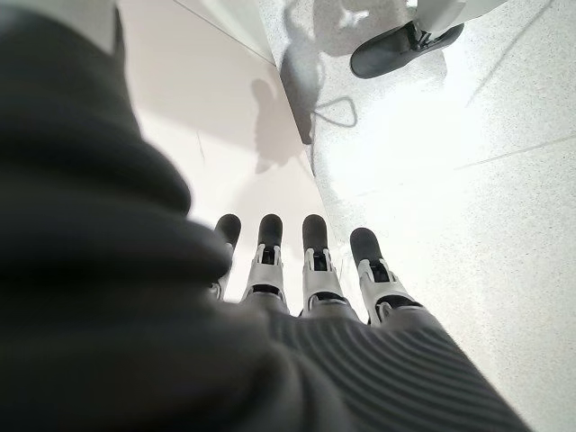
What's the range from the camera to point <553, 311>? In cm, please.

The depth of point <553, 311> is 51.6 cm.

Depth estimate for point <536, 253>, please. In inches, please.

The distance between the lens and point <536, 253> is 19.8 in.

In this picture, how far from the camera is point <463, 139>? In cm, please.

The range from the camera to point <463, 139> is 49.7 cm.

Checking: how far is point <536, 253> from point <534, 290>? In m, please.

Point <536, 253> and point <534, 290> are 0.078 m apart.

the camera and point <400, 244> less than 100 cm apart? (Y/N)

Y

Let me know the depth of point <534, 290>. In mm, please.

Point <534, 290> is at a depth of 519 mm.

